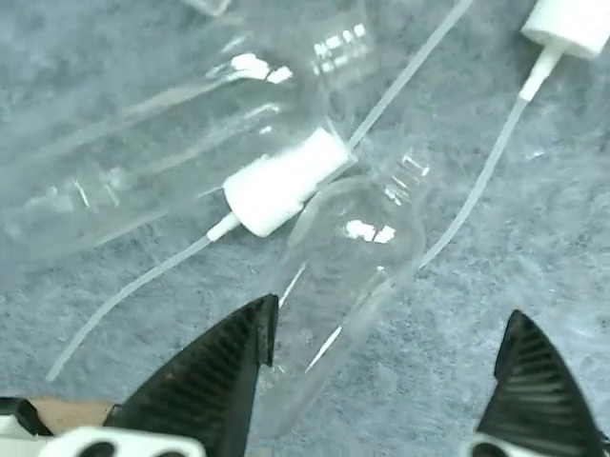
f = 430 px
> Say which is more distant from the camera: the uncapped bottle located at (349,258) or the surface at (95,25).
It's the uncapped bottle located at (349,258).
